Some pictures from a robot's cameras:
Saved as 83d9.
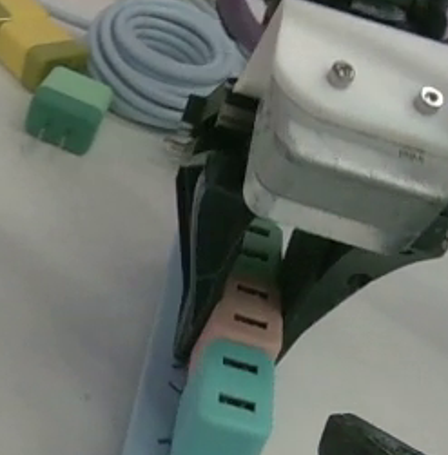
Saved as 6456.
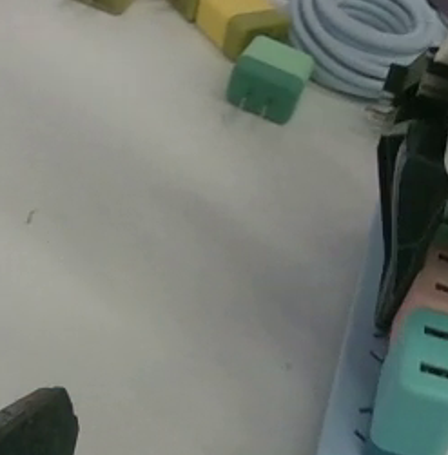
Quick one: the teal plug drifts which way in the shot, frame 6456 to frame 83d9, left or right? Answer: Left
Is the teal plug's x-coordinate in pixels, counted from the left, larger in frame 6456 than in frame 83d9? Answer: Yes
